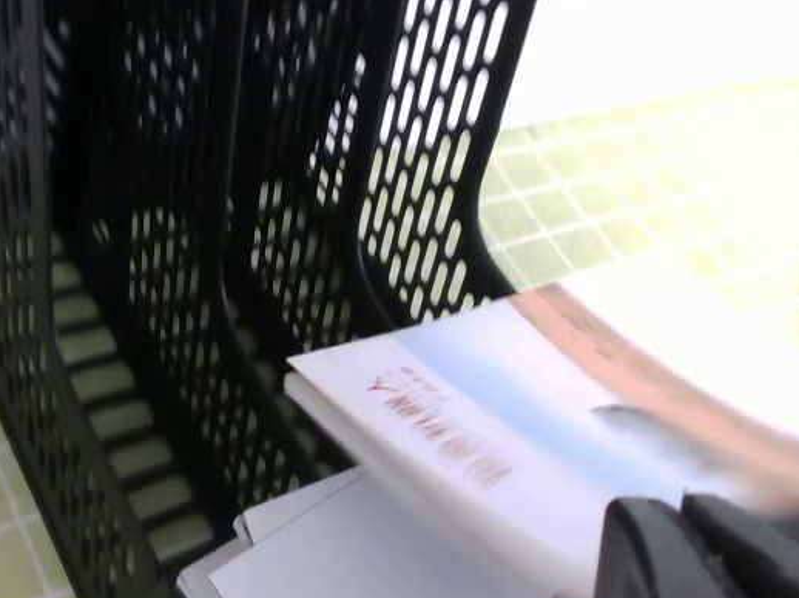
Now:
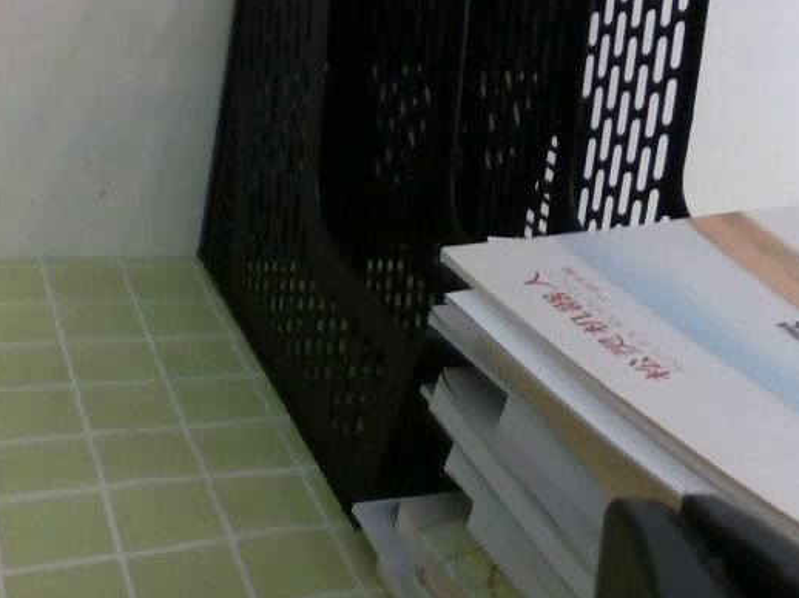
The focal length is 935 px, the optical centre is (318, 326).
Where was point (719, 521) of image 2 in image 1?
on the gripper
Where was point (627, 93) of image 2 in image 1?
[421, 111]
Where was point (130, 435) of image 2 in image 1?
out of view
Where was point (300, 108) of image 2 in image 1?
[21, 209]
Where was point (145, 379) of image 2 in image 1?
out of view
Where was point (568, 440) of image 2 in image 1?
out of view
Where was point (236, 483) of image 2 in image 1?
out of view
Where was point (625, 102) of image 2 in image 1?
[419, 120]
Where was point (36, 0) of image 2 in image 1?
out of view
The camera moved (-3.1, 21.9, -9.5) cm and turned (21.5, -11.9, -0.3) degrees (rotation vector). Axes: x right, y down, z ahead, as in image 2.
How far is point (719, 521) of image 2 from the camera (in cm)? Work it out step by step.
Same point in image 1: it moves with the camera, so can't triangulate
Depth by eye ≈ 10.4 cm
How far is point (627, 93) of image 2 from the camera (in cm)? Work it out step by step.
Same point in image 1: (421, 111)
Lens distortion: small
Corrected for the turn = (421, 111) rotated by (-21.5, 11.9, 0.3) degrees = (625, 467)
Disparity in y = 467 − 93 = 374 px
Pixels from centre = 467 − 326 = 141 px
Depth = (focal length × move down − pixels from centre × move ahead) ÷ disparity = (935 × 21.9 − 141 × (-9.5)) ÷ 374 = (20476.5 − (-1339.5)) ÷ 374 = 21816 ÷ 374 = 58.3 cm
